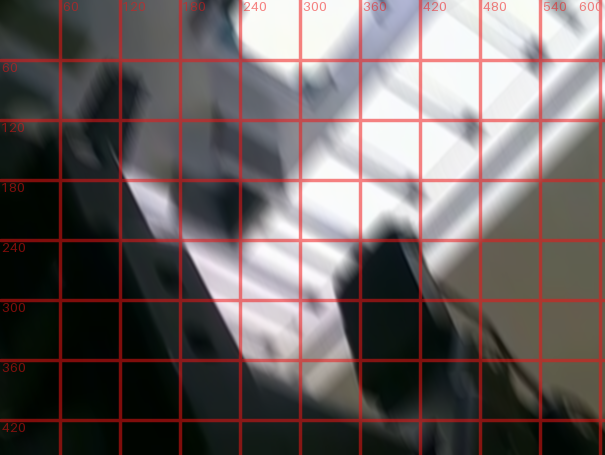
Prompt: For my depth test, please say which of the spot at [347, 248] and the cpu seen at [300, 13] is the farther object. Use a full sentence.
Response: Of the spot at [347, 248] and the cpu seen at [300, 13], the camera is farther from the spot at [347, 248].

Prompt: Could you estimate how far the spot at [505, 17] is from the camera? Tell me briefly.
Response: The scene depth at the spot at [505, 17] is 0.289 m.

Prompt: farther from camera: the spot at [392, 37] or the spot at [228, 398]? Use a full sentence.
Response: Ranking the spot at [392, 37] and the spot at [228, 398] by depth, the farther comes out as the spot at [392, 37].

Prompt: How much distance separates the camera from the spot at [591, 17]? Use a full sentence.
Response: From the lens, the spot at [591, 17] is about 0.292 m away.

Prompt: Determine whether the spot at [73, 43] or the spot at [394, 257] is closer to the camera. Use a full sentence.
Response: Of the spot at [73, 43] and the spot at [394, 257], the shallower in depth is the spot at [394, 257].

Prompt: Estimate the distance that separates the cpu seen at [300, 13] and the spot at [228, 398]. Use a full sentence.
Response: distance from the cpu seen at [300, 13] to the spot at [228, 398] is roughly 0.209 m

